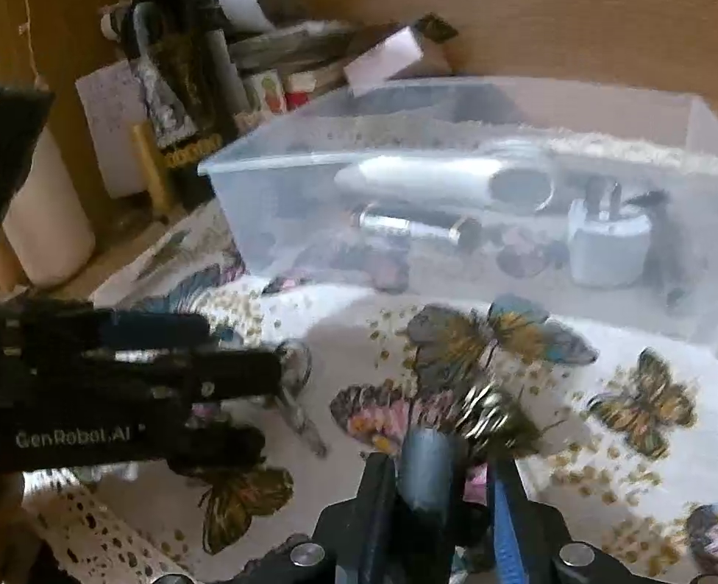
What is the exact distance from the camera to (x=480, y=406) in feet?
0.444

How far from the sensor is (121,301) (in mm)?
281

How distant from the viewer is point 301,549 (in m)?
0.076

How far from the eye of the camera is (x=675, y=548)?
9.4 centimetres

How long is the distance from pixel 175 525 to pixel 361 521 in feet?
0.321

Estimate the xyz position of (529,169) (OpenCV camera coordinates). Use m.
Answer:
(0.059, -0.046, 0.151)

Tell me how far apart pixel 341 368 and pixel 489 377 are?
0.062 metres

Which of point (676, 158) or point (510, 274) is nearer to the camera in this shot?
point (510, 274)

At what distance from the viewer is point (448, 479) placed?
0.104m

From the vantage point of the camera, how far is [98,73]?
0.390 meters

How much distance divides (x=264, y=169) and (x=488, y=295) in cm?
12.0

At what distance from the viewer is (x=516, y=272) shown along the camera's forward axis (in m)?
0.182

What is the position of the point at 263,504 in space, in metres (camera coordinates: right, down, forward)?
(-0.036, 0.072, 0.145)

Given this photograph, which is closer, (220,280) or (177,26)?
(220,280)

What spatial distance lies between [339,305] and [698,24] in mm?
377

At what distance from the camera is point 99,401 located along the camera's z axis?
110 millimetres

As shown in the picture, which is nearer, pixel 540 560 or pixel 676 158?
pixel 540 560

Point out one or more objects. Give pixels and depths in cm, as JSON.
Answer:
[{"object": "white adapter", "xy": [608, 243], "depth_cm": 15.1}]
